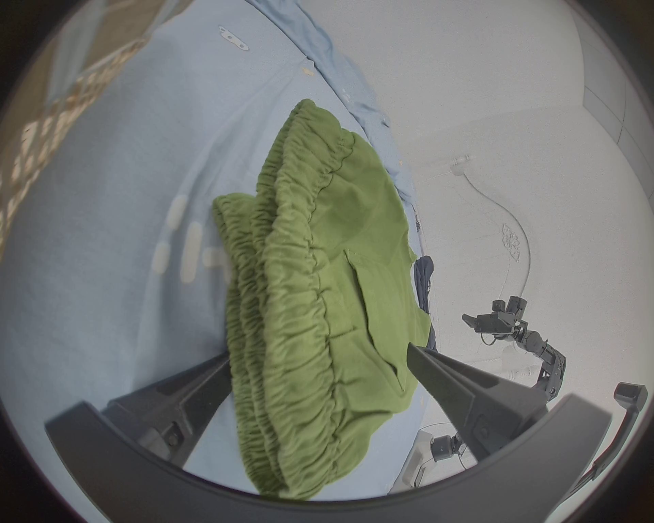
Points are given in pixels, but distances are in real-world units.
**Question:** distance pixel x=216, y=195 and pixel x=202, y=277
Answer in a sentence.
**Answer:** Pixel x=216, y=195 and pixel x=202, y=277 sit about 1.7 inches from each other.

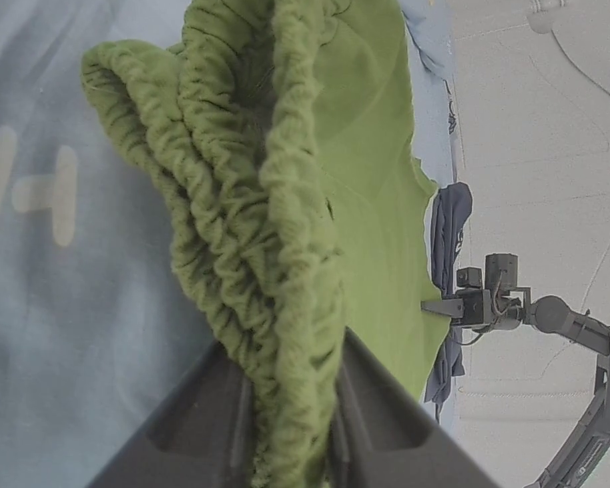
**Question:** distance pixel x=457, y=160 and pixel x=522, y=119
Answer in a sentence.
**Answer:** Pixel x=457, y=160 and pixel x=522, y=119 sit about 10.2 inches from each other.

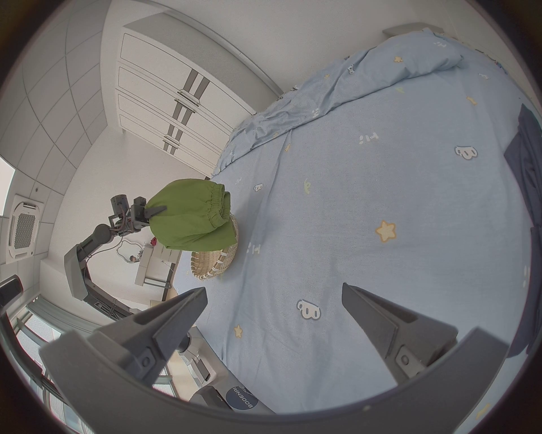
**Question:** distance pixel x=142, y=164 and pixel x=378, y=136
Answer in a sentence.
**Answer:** Pixel x=142, y=164 and pixel x=378, y=136 sit about 126.9 inches from each other.

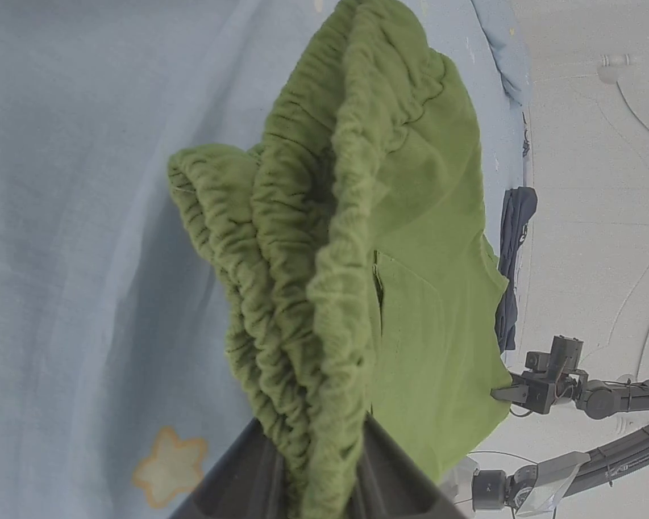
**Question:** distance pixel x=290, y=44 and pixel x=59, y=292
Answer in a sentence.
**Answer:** Pixel x=290, y=44 and pixel x=59, y=292 sit about 5.5 inches from each other.

